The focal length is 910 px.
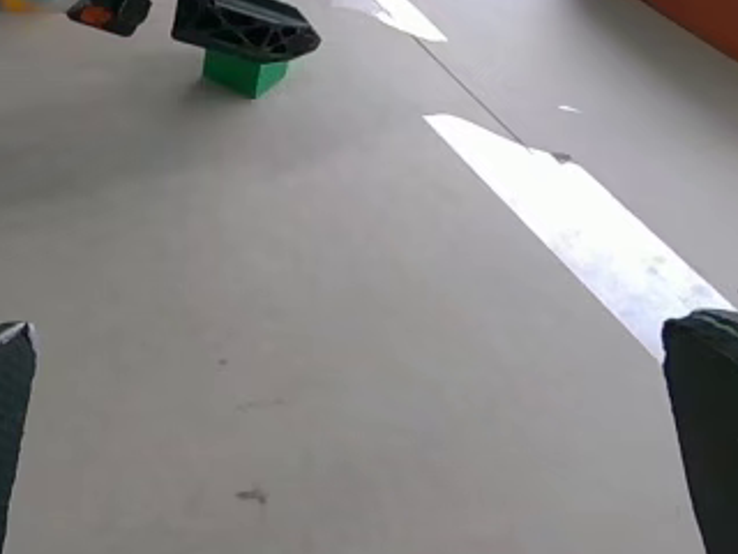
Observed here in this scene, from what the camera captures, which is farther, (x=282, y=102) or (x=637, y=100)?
(x=637, y=100)

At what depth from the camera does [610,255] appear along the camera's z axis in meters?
0.40

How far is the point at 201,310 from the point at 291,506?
0.08m

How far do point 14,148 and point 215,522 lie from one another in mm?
190

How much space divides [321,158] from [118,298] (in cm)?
12.7

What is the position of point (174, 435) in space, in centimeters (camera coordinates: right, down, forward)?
(-6.1, 4.9, 28.1)

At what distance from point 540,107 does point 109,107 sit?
22.1 centimetres

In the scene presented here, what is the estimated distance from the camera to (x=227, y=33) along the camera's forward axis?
1.261 ft

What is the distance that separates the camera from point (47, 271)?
0.32 meters

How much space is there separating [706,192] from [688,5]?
0.627ft

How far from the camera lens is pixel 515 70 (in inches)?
19.80

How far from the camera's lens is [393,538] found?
0.27 metres

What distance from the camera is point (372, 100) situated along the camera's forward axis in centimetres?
44.9

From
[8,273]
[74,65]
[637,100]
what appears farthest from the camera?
[637,100]

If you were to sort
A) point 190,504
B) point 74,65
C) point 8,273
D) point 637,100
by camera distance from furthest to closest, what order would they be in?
point 637,100 > point 74,65 > point 8,273 > point 190,504

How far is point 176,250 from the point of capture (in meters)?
0.34

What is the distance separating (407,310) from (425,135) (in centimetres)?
12.2

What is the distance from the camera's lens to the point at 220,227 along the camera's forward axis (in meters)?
0.36

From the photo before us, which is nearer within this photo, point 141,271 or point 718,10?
point 141,271

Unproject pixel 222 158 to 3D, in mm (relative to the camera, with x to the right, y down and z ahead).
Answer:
(-64, -52, 390)

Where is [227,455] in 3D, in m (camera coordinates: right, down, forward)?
(-0.044, 0.055, 0.280)

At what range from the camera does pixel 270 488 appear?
276 millimetres

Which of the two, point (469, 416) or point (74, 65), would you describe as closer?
point (469, 416)
